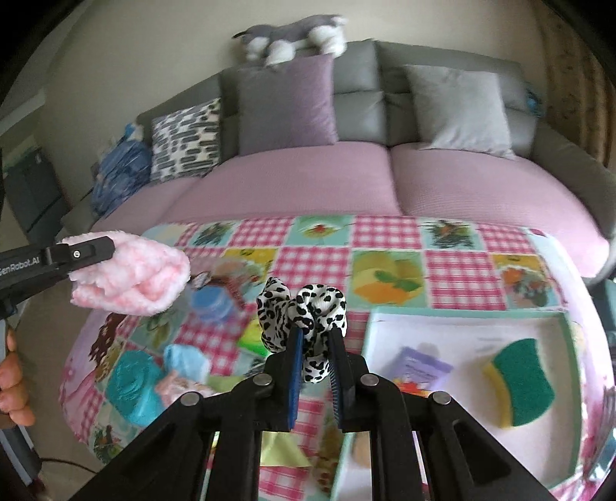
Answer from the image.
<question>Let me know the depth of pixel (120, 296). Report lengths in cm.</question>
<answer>13.9 cm.</answer>
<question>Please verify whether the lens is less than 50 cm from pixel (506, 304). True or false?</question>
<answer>True.</answer>
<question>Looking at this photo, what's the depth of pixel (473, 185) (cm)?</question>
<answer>47.9 cm.</answer>
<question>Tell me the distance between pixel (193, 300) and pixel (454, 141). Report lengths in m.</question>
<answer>0.875 m.</answer>
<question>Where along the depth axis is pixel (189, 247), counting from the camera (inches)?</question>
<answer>18.9 in.</answer>
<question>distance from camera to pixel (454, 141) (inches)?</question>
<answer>24.2 in.</answer>
